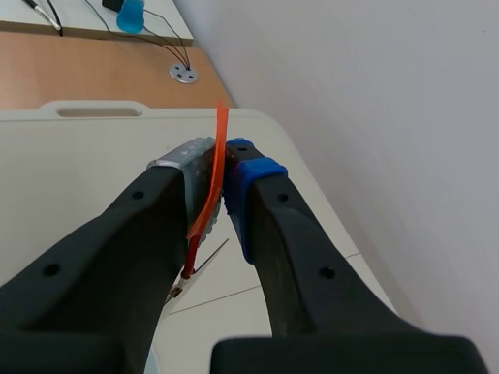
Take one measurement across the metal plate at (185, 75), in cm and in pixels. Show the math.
Physical span ≈ 7.4 cm
Opposite edges: (169, 68), (197, 80)
Apparent span = √((197 - 169)² + (80 - 68)²) = 30 px
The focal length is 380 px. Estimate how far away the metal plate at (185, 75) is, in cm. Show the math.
Distance = focal length × physical span / apparent span = 380 × 7.4 / 30 = 93.7 cm
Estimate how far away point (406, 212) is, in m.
0.598
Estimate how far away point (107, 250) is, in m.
0.070
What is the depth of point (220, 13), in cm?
97.8
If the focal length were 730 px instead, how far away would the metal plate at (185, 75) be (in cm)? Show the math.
Distance = focal length × physical span / apparent span = 730 × 7.4 / 30 = 180.1 cm
